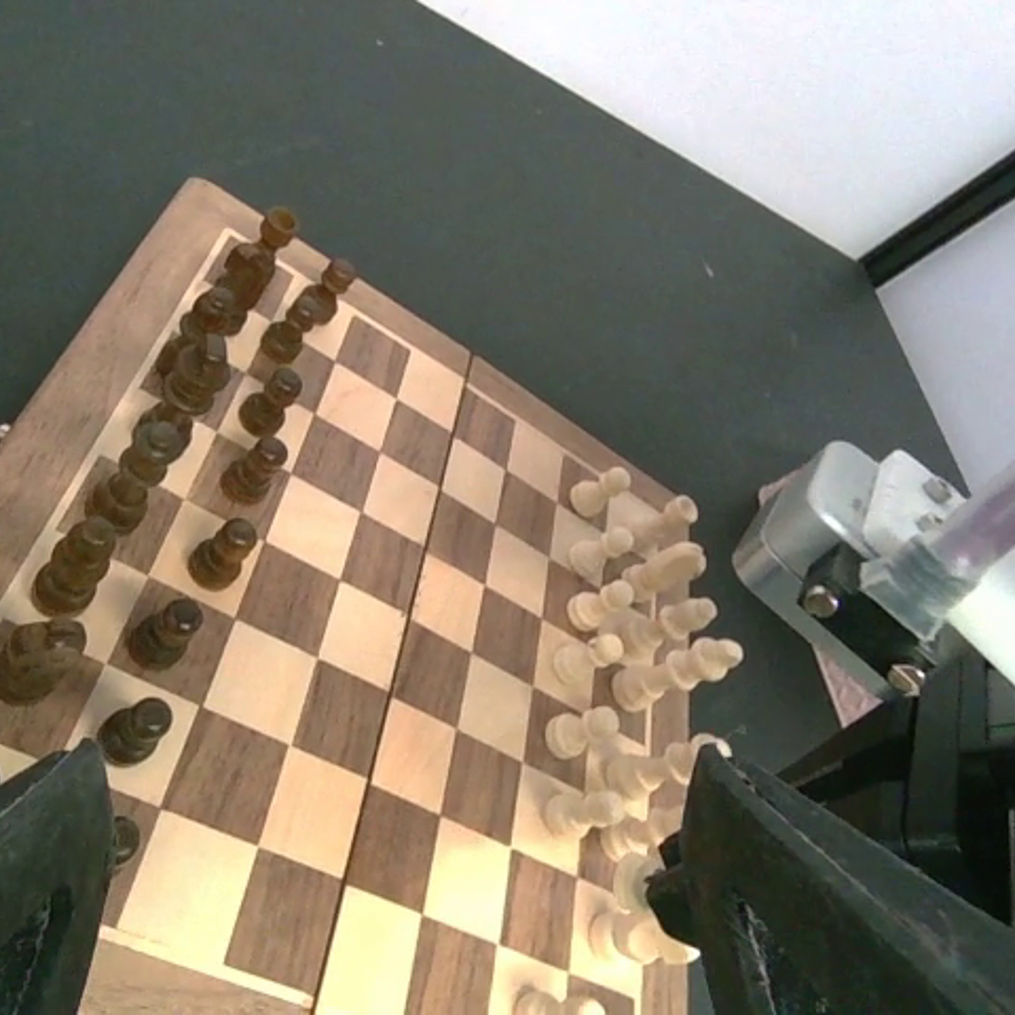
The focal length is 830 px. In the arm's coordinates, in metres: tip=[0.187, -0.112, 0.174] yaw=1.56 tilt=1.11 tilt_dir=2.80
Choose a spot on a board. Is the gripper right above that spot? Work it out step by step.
Board: pixel (347, 781)
Spot straight below the gripper: (53, 923)
Offset right in the picture ≈ 0.074 m
Offset up in the picture ≈ 0.043 m
Picture right, in the arm's axes = (cos(yaw), sin(yaw)) = (cos(1.56), sin(1.56)) = (0.011, 1.000)
Picture up, in the arm's axes = (-sin(yaw), cos(yaw)) = (-1.000, 0.011)
Move = offset right × picture right + offset up × picture up = 0.074 × (0.011, 1.000) + 0.043 × (-1.000, 0.011) = (-0.042, 0.074) m
Target = tip + move = (0.187, -0.112) + (-0.042, 0.074) = (0.145, -0.038) m
Length of the move = √((-0.042)² + 0.074²) = 0.085 m
Lined up (within 0.02 m)? 0.085 ≥ 0.02, so no
